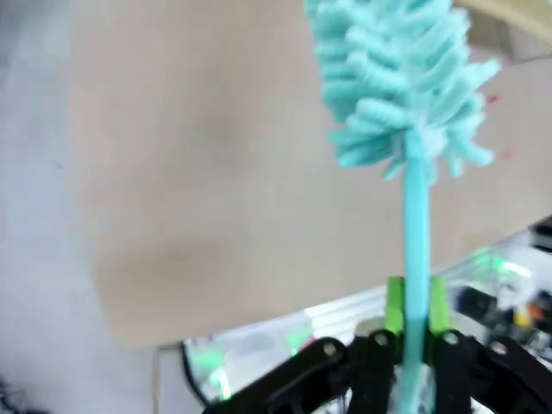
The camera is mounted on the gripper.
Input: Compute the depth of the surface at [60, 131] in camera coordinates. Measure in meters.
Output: 0.940 m
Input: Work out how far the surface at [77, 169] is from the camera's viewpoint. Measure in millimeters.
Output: 275 mm
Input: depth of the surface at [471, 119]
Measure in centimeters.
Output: 12.3 cm
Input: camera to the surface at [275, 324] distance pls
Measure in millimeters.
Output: 572 mm
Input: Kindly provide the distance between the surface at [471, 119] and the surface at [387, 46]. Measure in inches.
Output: 2.0 in
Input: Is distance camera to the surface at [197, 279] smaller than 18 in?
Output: yes
